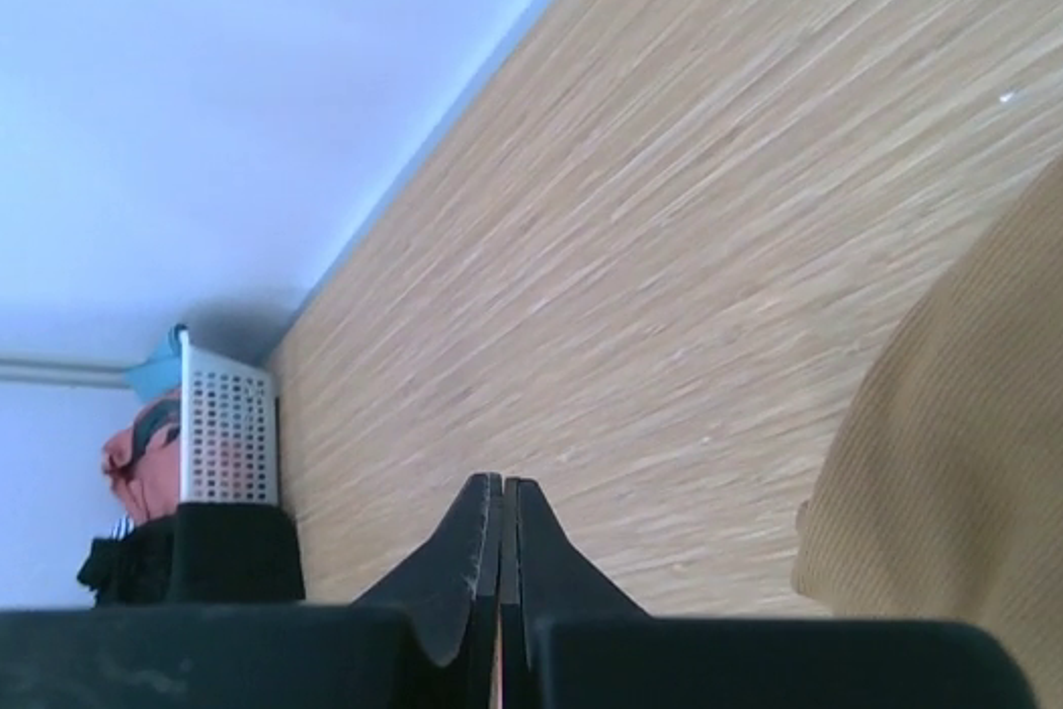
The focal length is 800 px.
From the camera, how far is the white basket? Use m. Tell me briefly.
The white basket sits 0.826 m from the camera.
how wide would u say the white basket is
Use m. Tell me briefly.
The width of the white basket is 0.100 m.
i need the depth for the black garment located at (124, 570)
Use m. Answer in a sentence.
The picture puts the black garment located at (124, 570) at a depth of 0.843 m.
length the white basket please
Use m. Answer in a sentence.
The true length of the white basket, not its pixel size, is 0.154 m.
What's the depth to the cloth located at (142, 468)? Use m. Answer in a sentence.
Looking through the camera, the cloth located at (142, 468) is about 0.881 m away.
